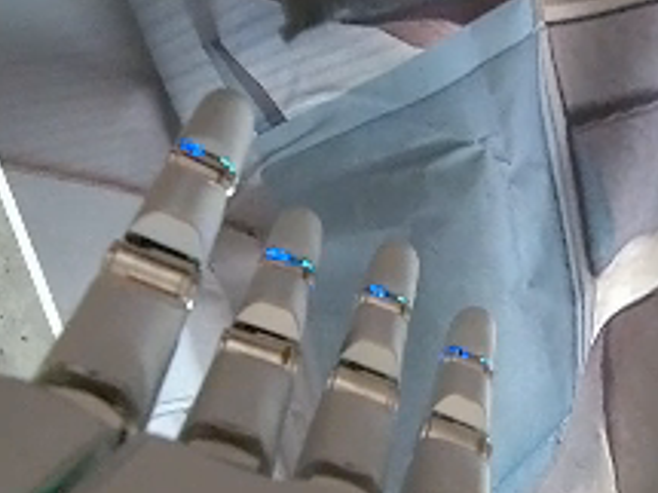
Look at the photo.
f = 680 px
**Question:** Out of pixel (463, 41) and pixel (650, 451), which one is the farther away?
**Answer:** pixel (650, 451)

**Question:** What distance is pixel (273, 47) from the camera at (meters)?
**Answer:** 0.405

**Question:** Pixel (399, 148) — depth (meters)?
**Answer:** 0.393

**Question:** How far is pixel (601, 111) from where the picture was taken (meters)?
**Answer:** 0.423

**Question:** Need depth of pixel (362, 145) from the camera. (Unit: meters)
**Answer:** 0.403

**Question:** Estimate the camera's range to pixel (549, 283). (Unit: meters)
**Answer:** 0.424

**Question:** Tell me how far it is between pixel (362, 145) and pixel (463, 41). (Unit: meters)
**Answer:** 0.078

